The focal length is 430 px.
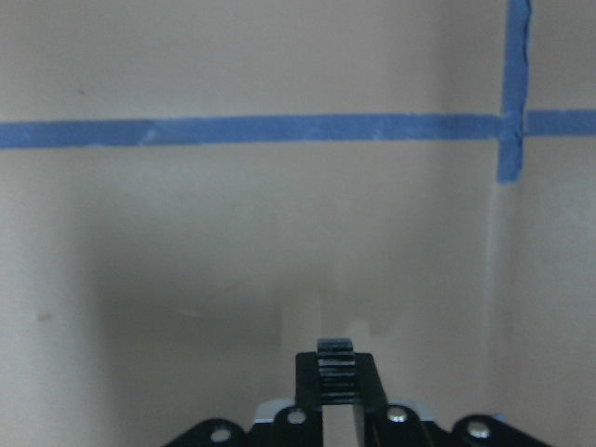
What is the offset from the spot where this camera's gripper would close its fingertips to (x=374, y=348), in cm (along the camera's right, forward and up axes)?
(2.1, 3.2, 0.2)

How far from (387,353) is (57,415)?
15.4 cm

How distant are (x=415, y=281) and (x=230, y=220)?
0.276 feet

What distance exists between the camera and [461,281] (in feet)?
0.61

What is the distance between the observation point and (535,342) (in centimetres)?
19.3

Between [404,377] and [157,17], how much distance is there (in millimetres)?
185

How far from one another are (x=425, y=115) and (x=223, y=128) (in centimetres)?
8.2

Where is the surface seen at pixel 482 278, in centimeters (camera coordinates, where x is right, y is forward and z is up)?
(7.9, 18.7, -2.4)

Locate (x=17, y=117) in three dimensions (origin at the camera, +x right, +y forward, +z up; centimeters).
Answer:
(-11.6, 17.4, 4.3)

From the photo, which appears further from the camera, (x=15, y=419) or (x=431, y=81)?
(x=15, y=419)

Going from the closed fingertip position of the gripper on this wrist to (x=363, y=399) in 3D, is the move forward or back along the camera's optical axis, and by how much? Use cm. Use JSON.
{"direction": "back", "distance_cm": 3.5}

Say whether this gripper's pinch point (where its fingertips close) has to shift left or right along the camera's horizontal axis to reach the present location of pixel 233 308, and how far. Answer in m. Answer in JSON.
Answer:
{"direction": "left", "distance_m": 0.042}

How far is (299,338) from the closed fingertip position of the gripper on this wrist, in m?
0.04

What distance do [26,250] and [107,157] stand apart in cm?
5.4

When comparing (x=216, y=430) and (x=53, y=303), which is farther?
(x=53, y=303)

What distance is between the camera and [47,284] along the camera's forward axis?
0.612ft

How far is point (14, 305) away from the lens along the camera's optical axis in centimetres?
18.8

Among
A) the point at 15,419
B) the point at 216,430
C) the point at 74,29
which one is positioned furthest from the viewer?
the point at 15,419

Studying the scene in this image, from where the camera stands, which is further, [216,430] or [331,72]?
[331,72]

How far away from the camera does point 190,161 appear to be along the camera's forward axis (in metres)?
0.18

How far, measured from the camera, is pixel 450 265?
0.19 meters

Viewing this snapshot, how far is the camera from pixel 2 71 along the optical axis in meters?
0.17

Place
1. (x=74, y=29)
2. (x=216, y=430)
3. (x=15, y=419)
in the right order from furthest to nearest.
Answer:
(x=15, y=419)
(x=74, y=29)
(x=216, y=430)

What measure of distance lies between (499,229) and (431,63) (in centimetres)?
7.5

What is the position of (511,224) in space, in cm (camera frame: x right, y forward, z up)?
(8.9, 18.4, -0.1)

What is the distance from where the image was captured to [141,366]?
0.19 metres

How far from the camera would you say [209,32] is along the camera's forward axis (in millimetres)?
170
